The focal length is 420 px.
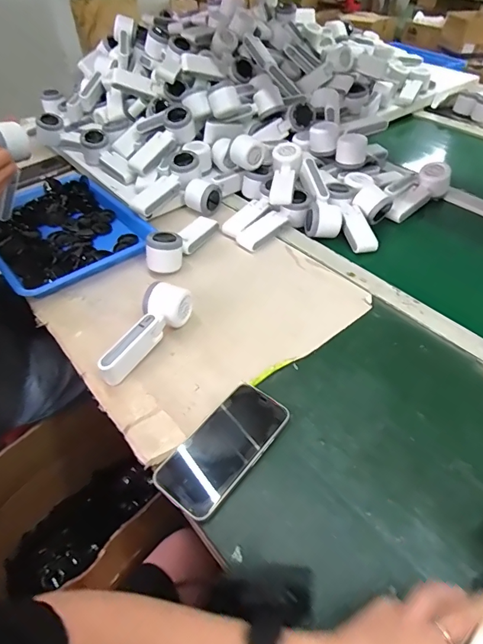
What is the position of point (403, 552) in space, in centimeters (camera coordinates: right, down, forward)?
(15.5, 22.0, 40.1)

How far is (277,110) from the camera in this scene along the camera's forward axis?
0.920 meters

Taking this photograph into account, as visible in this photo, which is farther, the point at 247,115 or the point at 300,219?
the point at 247,115

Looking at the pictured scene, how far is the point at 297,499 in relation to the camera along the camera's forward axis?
0.439 meters

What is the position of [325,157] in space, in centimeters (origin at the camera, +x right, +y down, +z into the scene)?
(17.8, -34.6, 88.7)

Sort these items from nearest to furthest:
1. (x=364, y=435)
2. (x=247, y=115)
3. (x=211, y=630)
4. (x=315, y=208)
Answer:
1. (x=211, y=630)
2. (x=364, y=435)
3. (x=315, y=208)
4. (x=247, y=115)

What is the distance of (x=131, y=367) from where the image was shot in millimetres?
553

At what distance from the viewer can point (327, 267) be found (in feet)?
2.309

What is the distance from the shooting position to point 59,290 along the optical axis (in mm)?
677

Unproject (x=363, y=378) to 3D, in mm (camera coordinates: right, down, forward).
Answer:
(158, 73, 545)

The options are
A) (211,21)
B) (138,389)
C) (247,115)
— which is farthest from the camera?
(211,21)

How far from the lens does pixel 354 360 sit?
0.565 meters

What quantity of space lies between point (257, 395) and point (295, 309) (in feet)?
0.569

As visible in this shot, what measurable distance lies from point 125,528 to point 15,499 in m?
0.367

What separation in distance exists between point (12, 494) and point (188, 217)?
2.271 ft

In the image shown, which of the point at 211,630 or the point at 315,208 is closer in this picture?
the point at 211,630

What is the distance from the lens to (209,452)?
47.0 cm

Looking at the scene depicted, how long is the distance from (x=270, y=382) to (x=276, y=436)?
0.082 m

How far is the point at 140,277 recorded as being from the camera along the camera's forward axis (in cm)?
69.2

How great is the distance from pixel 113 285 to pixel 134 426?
0.277m

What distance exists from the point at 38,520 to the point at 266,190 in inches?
34.85

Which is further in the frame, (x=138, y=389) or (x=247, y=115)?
(x=247, y=115)

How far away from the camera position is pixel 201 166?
33.25 inches
